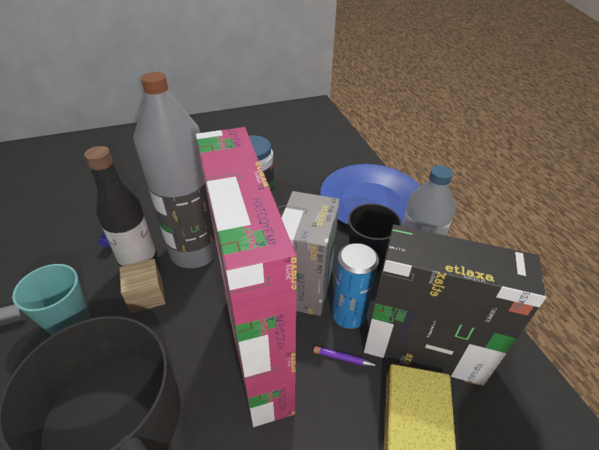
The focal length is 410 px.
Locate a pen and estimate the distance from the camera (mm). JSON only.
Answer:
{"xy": [342, 356], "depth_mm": 561}

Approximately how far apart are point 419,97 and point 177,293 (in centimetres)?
225.5

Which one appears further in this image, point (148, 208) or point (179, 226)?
point (148, 208)

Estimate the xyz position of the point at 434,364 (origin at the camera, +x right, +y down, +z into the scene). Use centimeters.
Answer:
(18.0, 18.5, 53.9)

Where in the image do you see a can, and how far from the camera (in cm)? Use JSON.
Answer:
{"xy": [353, 285], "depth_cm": 52.9}

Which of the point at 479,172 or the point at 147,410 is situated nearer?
the point at 147,410

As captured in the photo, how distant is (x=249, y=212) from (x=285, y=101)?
85.0 cm

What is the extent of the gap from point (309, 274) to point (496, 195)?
1.54 meters

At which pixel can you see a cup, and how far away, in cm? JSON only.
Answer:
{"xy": [372, 226], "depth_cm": 69.1}

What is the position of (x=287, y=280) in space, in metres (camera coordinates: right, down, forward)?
(-0.010, 0.045, 0.325)

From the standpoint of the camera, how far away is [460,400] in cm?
52.7

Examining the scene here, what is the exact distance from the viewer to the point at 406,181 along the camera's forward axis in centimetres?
84.0

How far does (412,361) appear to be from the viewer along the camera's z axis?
1.808 feet

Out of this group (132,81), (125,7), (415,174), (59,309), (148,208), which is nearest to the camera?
(59,309)

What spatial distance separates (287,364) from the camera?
1.371 ft

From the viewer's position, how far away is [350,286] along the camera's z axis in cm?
53.2

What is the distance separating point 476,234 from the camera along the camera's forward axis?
1.63 metres

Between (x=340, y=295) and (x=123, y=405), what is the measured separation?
31.1cm

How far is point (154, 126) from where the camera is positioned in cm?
51.6

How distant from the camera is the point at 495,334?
46.5 centimetres

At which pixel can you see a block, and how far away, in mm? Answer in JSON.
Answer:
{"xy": [141, 286], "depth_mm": 591}
